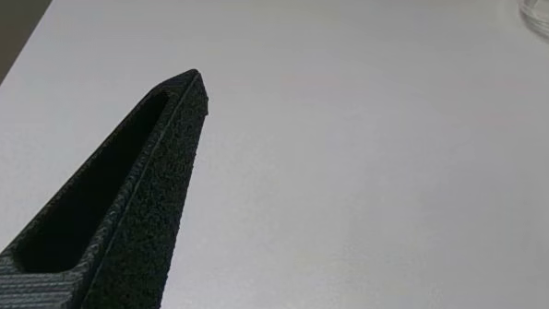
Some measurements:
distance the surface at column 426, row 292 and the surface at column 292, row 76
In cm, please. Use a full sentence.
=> The actual distance between the surface at column 426, row 292 and the surface at column 292, row 76 is close to 18.9 centimetres.
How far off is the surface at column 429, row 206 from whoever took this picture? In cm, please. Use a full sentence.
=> The photo places the surface at column 429, row 206 at a depth of 32.9 centimetres.
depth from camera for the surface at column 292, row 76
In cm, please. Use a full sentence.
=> The photo places the surface at column 292, row 76 at a depth of 42.3 centimetres.
